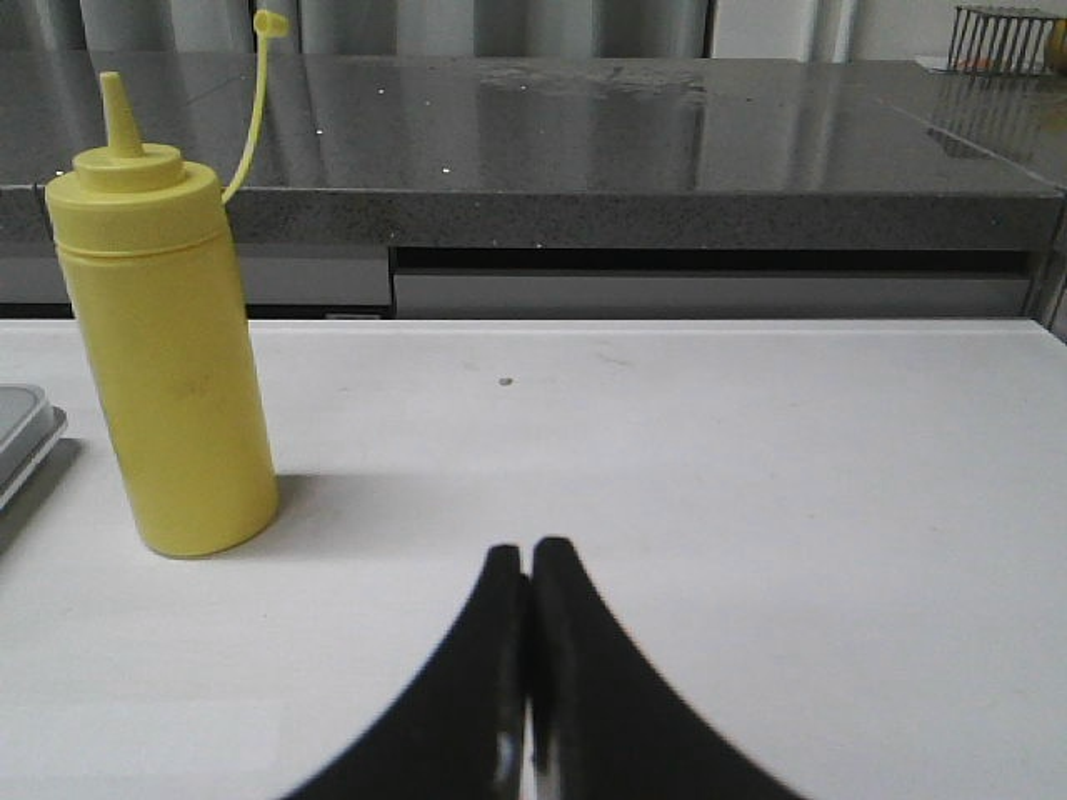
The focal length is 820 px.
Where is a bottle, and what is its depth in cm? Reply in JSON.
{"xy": [139, 217], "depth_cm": 27.8}
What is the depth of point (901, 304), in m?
0.60
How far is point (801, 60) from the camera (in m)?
1.07
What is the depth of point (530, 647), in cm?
8.9
